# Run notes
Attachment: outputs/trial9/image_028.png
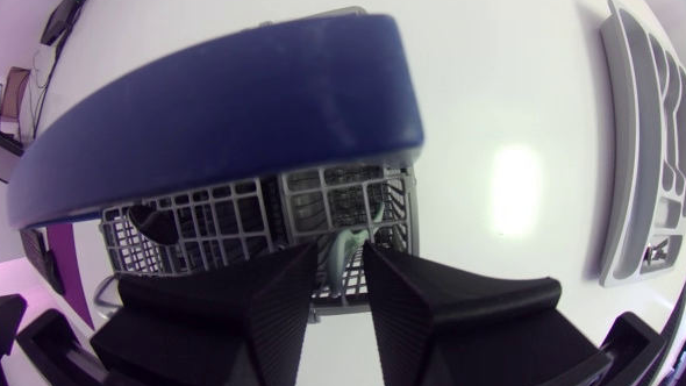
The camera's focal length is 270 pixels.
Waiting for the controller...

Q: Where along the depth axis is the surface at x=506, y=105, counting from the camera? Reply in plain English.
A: The camera sees the surface at x=506, y=105 at a depth of 20.8 cm.
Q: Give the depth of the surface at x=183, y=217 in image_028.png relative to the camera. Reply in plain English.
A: The z-distance from the camera to the surface at x=183, y=217 in image_028.png is 13.1 cm.
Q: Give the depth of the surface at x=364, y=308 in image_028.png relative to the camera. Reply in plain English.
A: Looking through the camera, the surface at x=364, y=308 in image_028.png is about 11.7 cm away.
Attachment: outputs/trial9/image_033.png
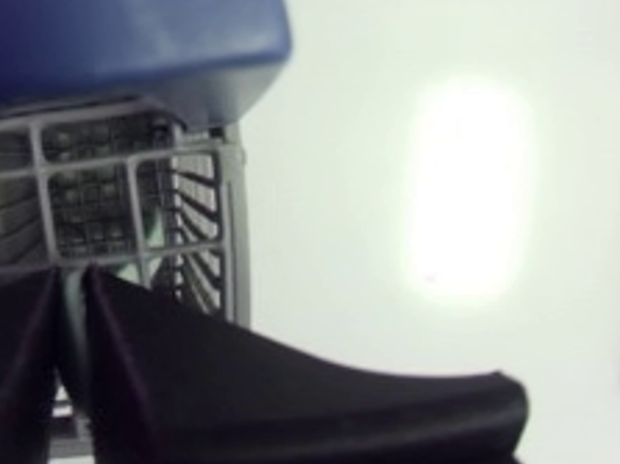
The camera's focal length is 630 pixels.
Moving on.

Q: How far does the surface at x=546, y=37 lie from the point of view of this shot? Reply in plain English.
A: From the viewpoint of this photo, the surface at x=546, y=37 is 27.5 cm away.
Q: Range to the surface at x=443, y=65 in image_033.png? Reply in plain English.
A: The estimated depth of the surface at x=443, y=65 in image_033.png from the camera is 26.2 cm.
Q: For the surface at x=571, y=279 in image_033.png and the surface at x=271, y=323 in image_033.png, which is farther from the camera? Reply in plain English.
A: Seen from the camera, of the surface at x=571, y=279 in image_033.png and the surface at x=271, y=323 in image_033.png the further one is the surface at x=571, y=279 in image_033.png.
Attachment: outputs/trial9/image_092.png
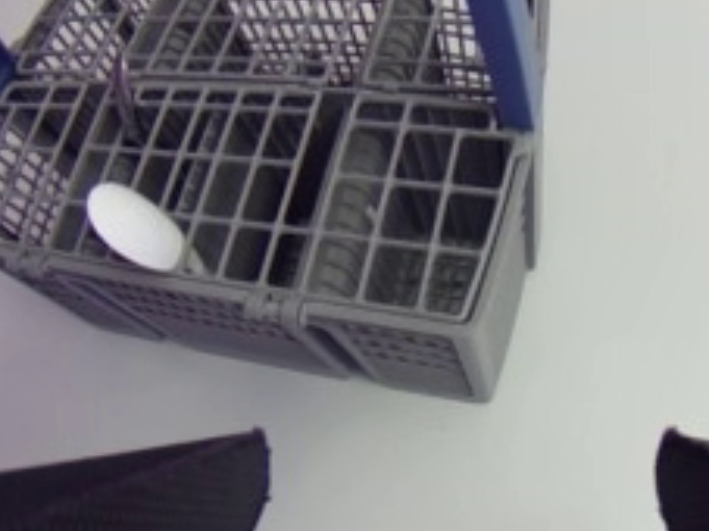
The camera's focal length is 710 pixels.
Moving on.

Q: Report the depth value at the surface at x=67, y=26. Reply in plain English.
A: The camera sees the surface at x=67, y=26 at a depth of 28.3 cm.
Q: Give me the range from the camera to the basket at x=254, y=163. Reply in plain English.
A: Relative to the camera, the basket at x=254, y=163 sits at a depth of 22.3 cm.
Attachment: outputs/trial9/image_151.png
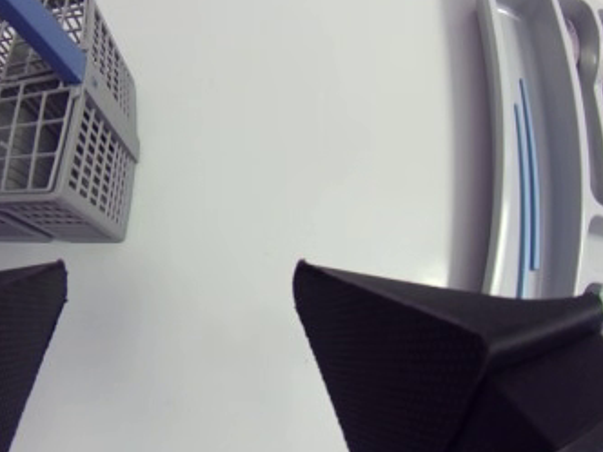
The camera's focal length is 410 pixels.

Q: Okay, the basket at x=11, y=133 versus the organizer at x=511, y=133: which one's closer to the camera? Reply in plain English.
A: Between the basket at x=11, y=133 and the organizer at x=511, y=133, the one closer to the camera is the basket.
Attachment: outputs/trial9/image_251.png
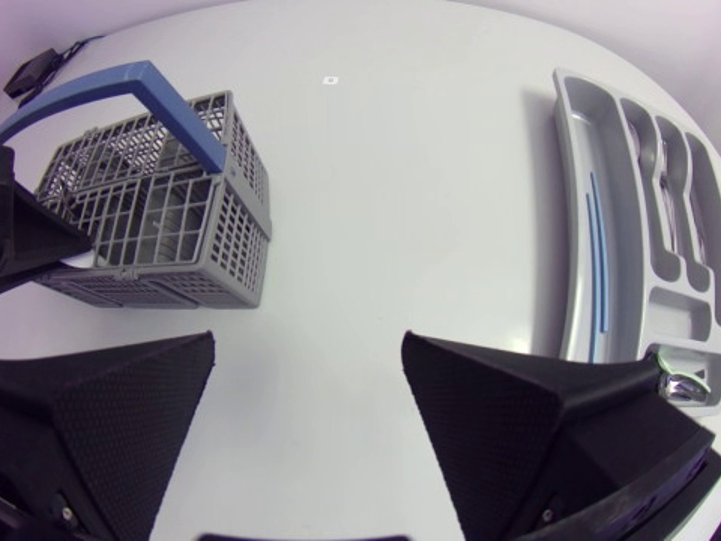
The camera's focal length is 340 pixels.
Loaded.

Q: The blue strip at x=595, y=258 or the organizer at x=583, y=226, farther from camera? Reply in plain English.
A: Of the two, the blue strip at x=595, y=258 and the organizer at x=583, y=226, the farther is the blue strip.
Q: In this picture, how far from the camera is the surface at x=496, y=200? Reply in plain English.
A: The depth of the surface at x=496, y=200 is 31.3 cm.
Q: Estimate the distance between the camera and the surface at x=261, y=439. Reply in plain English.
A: The z-distance from the camera to the surface at x=261, y=439 is 25.6 cm.
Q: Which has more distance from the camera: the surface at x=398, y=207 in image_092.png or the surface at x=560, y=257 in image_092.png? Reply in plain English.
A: Measured from the camera, the farther of the surface at x=560, y=257 in image_092.png and the surface at x=398, y=207 in image_092.png is the surface at x=560, y=257 in image_092.png.
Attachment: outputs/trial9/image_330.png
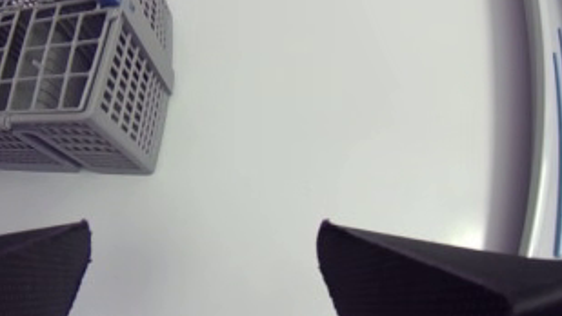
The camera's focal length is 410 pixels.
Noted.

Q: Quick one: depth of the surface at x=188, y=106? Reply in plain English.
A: The z-distance from the camera to the surface at x=188, y=106 is 30.7 cm.
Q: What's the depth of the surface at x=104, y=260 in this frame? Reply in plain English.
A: Relative to the camera, the surface at x=104, y=260 sits at a depth of 27.3 cm.
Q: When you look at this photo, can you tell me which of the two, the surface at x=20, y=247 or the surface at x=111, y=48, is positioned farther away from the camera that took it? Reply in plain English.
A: Of the surface at x=20, y=247 and the surface at x=111, y=48, the one with the larger depth is the surface at x=111, y=48.
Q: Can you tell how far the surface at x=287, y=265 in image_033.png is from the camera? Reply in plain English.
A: Along the camera's viewing axis, the surface at x=287, y=265 in image_033.png is 25.3 cm out.
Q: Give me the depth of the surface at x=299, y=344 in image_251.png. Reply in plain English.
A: Relative to the camera, the surface at x=299, y=344 in image_251.png sits at a depth of 28.1 cm.
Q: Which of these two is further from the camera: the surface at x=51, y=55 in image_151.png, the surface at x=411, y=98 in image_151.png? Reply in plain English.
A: Seen from the camera, of the surface at x=51, y=55 in image_151.png and the surface at x=411, y=98 in image_151.png the further one is the surface at x=411, y=98 in image_151.png.
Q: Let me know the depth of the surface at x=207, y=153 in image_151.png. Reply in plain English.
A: The surface at x=207, y=153 in image_151.png appears at a camera distance of 30.8 cm.
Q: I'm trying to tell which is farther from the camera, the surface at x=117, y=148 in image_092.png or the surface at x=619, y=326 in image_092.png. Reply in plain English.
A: Of the surface at x=117, y=148 in image_092.png and the surface at x=619, y=326 in image_092.png, the more distant from the viewpoint is the surface at x=619, y=326 in image_092.png.
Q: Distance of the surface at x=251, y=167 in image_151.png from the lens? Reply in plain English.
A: The depth at the surface at x=251, y=167 in image_151.png is 30.8 cm.
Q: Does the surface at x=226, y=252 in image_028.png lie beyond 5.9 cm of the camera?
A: yes
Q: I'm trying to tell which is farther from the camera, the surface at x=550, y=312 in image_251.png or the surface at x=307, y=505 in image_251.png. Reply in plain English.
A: Out of the surface at x=550, y=312 in image_251.png and the surface at x=307, y=505 in image_251.png, the one further from the camera is the surface at x=550, y=312 in image_251.png.
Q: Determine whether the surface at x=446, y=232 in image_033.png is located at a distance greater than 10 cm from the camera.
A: yes
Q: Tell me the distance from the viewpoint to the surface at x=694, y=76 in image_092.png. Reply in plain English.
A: Measured from the camera, the surface at x=694, y=76 in image_092.png is 33.1 cm away.
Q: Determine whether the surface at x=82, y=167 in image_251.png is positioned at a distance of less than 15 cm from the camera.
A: no
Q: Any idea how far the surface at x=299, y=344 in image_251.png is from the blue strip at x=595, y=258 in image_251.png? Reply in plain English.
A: The 3D distance between the surface at x=299, y=344 in image_251.png and the blue strip at x=595, y=258 in image_251.png comes to 29.9 cm.
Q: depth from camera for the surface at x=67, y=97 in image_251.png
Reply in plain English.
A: The estimated depth of the surface at x=67, y=97 in image_251.png from the camera is 11.2 cm.
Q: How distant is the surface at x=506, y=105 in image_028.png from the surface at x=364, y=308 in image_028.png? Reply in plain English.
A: The 3D distance between the surface at x=364, y=308 in image_028.png and the surface at x=506, y=105 in image_028.png comes to 22.0 cm.
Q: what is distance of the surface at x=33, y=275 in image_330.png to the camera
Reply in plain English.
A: The depth of the surface at x=33, y=275 in image_330.png is 6.6 cm.
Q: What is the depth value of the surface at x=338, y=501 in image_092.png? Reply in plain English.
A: The camera sees the surface at x=338, y=501 in image_092.png at a depth of 29.6 cm.
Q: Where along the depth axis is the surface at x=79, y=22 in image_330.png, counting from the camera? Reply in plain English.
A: The estimated depth of the surface at x=79, y=22 in image_330.png from the camera is 19.1 cm.
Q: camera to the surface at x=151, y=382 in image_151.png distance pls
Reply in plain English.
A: Relative to the camera, the surface at x=151, y=382 in image_151.png sits at a depth of 26.4 cm.
